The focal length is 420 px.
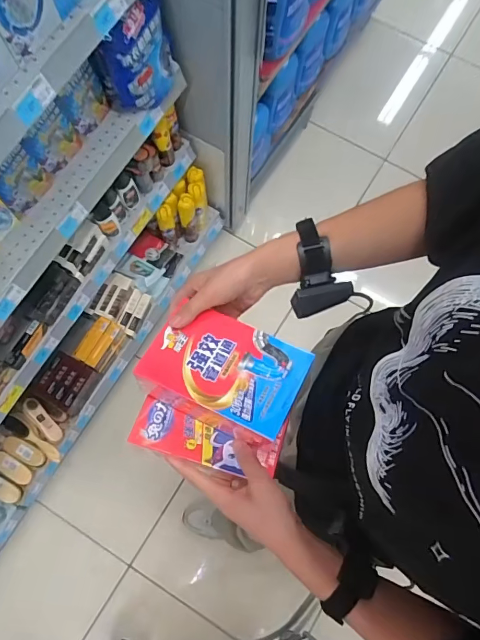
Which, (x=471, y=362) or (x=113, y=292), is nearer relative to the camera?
(x=471, y=362)

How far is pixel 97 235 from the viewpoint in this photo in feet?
3.729

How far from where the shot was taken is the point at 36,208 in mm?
923

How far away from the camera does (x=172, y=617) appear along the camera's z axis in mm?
1227

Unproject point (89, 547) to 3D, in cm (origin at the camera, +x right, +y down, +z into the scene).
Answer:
(-50.4, 77.3, 128.2)

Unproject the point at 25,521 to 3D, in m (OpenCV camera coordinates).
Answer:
(-0.734, 0.699, 1.311)

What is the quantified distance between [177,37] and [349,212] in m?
0.949

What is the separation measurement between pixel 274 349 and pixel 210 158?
1.033 meters

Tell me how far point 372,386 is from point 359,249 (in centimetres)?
18.1

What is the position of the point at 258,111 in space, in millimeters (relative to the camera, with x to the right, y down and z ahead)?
(49, -611, 1368)

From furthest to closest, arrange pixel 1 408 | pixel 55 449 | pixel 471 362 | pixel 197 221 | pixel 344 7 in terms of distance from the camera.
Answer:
pixel 344 7 → pixel 197 221 → pixel 55 449 → pixel 1 408 → pixel 471 362

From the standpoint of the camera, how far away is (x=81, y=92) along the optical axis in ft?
3.048

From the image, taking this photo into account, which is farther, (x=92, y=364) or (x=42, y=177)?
(x=92, y=364)

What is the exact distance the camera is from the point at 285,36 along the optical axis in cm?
121.7

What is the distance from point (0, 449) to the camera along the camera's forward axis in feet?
4.007

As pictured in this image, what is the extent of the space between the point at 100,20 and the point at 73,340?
35.33 inches

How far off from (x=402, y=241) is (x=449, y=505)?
0.313 metres

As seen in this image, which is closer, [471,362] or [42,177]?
[471,362]

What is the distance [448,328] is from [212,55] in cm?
120.6

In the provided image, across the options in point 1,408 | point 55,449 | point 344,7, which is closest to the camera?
point 1,408

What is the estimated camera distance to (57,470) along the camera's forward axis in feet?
4.202

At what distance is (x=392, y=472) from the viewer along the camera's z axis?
1.050 feet

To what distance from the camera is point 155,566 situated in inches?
50.18
